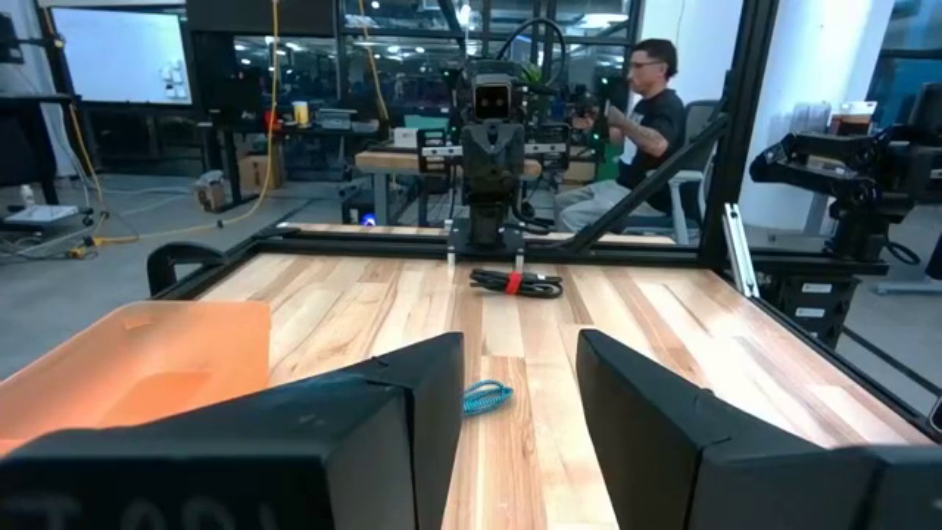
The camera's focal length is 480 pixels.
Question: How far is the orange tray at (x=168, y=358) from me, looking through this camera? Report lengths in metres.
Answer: About 0.42 m.

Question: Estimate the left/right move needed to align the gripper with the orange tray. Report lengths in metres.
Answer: Left: 0.28 m.

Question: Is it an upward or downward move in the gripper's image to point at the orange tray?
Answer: Down.

